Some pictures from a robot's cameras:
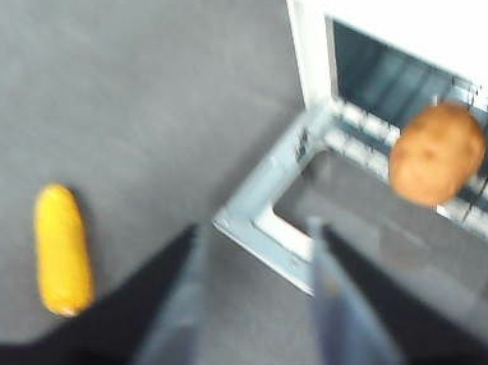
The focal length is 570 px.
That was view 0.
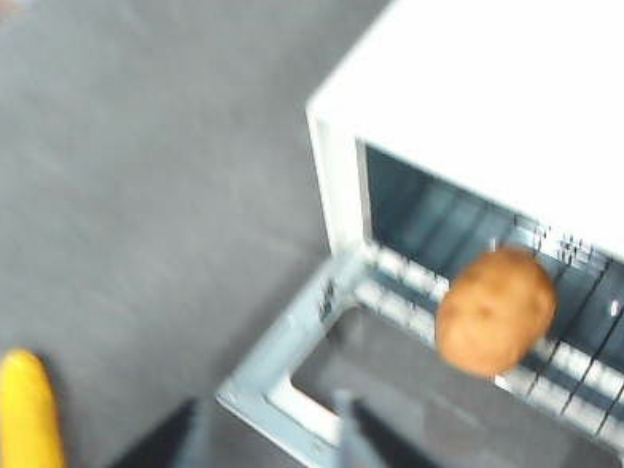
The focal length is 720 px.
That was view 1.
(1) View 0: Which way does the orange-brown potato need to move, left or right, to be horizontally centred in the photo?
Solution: left
